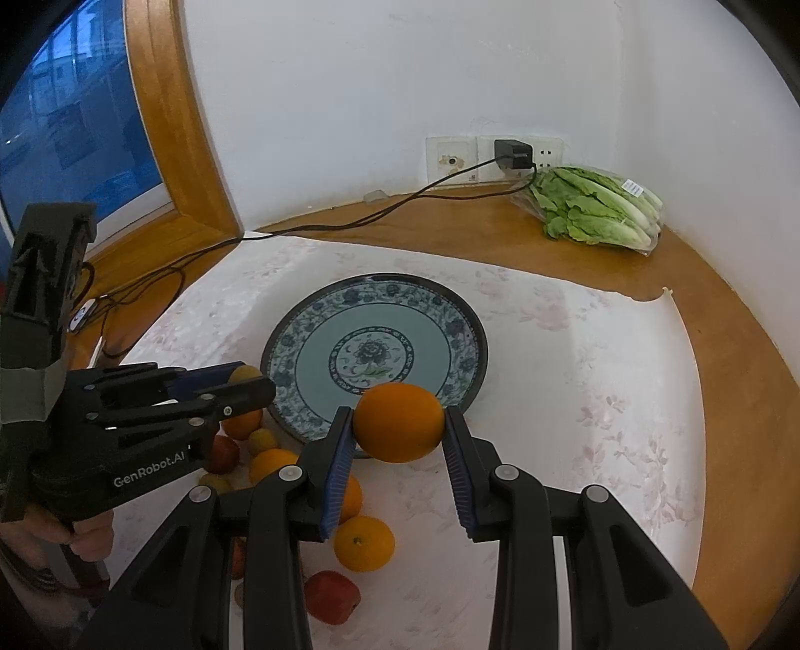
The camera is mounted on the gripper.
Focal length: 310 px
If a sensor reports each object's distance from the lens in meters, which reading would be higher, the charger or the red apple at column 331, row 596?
the charger

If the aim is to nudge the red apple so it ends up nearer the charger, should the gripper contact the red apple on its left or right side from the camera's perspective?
left

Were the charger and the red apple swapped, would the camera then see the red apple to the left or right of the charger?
right

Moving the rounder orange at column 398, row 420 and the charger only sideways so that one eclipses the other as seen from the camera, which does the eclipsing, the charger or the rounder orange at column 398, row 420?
the rounder orange

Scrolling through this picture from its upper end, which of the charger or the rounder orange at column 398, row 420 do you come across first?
the charger

